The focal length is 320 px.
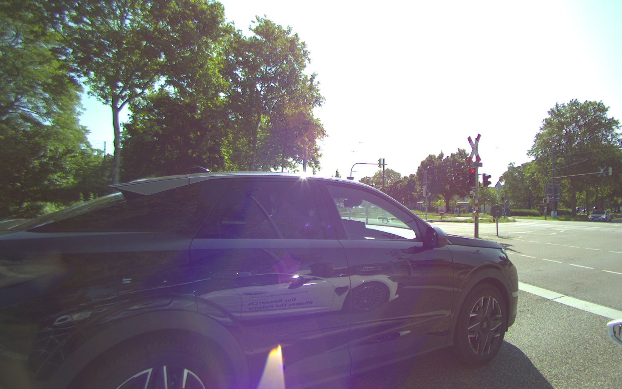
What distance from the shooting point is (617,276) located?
21.2ft

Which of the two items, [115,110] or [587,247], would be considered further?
[115,110]

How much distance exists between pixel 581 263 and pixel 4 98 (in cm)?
2632

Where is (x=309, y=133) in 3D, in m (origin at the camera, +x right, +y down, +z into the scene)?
(-0.27, -3.98, 20.76)

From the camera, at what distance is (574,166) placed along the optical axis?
46562 millimetres

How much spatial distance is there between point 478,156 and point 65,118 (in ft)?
82.1

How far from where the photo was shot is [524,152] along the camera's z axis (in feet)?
187

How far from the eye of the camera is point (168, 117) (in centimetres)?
2574

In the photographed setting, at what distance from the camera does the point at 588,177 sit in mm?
50119

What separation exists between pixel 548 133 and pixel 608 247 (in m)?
50.8

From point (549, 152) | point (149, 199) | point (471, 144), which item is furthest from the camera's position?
point (549, 152)

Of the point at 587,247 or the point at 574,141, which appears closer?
the point at 587,247

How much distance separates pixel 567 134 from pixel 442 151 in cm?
1999

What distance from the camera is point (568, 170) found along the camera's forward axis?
47.0m

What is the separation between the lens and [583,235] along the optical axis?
14.5 meters

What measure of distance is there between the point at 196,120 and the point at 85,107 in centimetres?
768

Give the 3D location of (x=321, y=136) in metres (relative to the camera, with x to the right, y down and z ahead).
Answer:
(0.70, -4.89, 27.03)

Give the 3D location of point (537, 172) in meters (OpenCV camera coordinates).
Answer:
(37.01, -3.78, 52.55)

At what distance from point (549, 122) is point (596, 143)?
8.48 m

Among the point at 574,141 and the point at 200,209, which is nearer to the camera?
the point at 200,209

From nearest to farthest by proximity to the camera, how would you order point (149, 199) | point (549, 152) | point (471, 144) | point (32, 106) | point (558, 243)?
point (149, 199)
point (558, 243)
point (471, 144)
point (32, 106)
point (549, 152)

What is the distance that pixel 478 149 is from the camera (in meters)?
14.2

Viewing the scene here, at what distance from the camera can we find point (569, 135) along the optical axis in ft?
169
